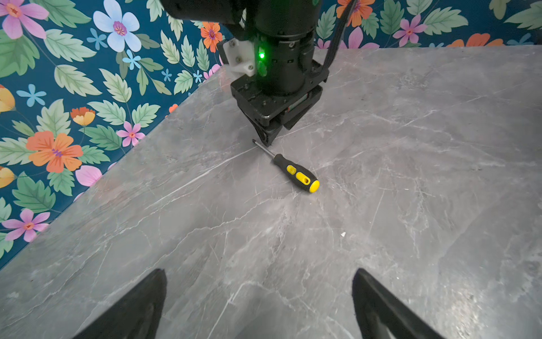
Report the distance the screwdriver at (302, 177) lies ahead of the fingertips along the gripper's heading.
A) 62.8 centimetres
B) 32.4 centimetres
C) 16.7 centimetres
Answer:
C)
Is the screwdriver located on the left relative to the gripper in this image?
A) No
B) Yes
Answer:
A)
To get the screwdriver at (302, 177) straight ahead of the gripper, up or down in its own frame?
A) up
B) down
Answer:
B)
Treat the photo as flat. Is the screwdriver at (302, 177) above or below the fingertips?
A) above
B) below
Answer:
A)
